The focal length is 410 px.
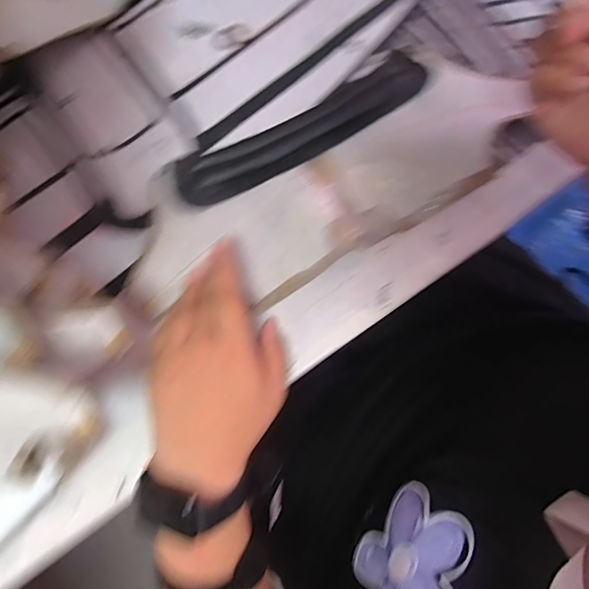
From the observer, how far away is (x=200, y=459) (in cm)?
25.0

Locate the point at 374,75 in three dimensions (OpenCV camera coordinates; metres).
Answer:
(0.067, -0.183, 0.345)

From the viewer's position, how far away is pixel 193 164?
33.3cm

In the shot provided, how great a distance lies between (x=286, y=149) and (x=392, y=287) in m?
0.143

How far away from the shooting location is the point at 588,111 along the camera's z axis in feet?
0.798

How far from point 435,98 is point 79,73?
0.997 feet

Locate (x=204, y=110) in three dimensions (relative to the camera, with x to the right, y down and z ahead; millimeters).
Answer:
(-78, -158, 355)

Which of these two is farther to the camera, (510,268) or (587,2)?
(510,268)

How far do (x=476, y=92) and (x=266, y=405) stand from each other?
0.960 ft

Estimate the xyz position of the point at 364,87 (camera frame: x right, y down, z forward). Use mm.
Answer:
(59, -174, 346)

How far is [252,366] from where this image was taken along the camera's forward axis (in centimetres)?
27.9

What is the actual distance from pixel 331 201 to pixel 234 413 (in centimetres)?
17.3

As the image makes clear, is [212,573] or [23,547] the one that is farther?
[23,547]

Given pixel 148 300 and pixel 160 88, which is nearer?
pixel 148 300

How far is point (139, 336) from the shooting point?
0.312m

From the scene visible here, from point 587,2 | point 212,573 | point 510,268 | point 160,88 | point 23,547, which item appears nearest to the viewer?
point 587,2

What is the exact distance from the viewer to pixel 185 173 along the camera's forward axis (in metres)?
0.330

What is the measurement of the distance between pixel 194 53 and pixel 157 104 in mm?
57

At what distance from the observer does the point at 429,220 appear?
1.068 feet

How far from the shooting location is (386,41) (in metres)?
0.364

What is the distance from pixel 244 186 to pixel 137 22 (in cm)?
18.5

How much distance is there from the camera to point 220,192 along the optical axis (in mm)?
329

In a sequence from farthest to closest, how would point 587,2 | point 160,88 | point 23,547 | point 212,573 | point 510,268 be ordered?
1. point 510,268
2. point 160,88
3. point 23,547
4. point 212,573
5. point 587,2
